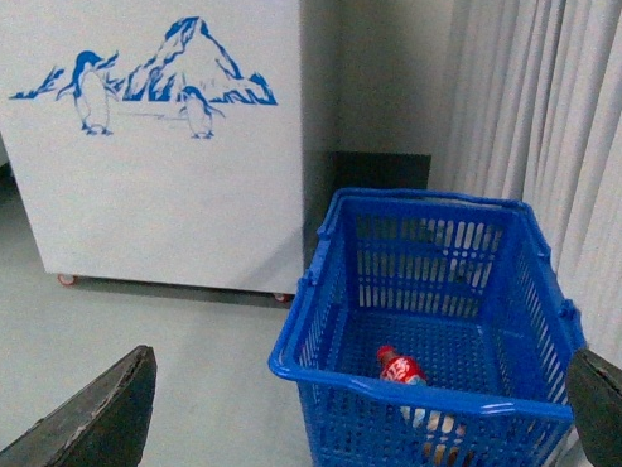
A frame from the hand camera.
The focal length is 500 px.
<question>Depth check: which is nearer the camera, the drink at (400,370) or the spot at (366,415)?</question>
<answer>The spot at (366,415)</answer>
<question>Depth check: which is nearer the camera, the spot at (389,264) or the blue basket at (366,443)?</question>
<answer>The blue basket at (366,443)</answer>
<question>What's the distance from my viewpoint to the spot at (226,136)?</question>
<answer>774 mm</answer>
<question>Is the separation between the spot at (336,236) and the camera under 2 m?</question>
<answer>Yes</answer>
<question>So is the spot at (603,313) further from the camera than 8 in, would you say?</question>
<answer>Yes</answer>
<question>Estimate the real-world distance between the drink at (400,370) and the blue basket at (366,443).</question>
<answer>165 mm</answer>
